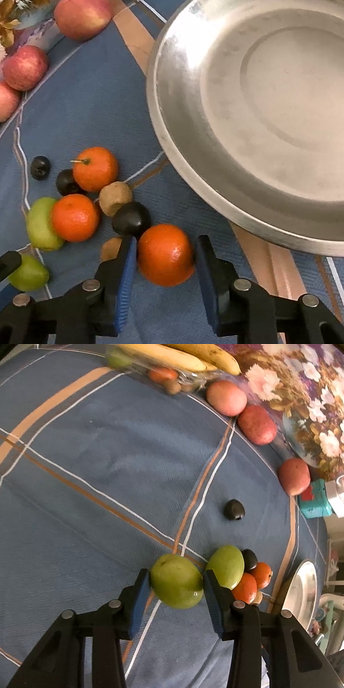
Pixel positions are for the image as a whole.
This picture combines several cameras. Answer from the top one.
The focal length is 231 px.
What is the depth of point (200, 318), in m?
0.126
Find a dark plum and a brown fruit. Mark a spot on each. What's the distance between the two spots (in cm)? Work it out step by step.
Dark plum: at (131, 218), depth ≈ 14.5 cm
Brown fruit: at (116, 198), depth ≈ 15.5 cm
Offset across the image ≈ 1.7 cm
Depth offset = 15.5 - 14.5 = 1.0 cm
Distance = √(offset across the image² + depth offset²) = √(1.7² + 1.0²) = 2.0 cm
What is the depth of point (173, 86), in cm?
14.8
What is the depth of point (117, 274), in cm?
8.4
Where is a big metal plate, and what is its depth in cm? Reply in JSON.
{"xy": [307, 233], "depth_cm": 8.8}
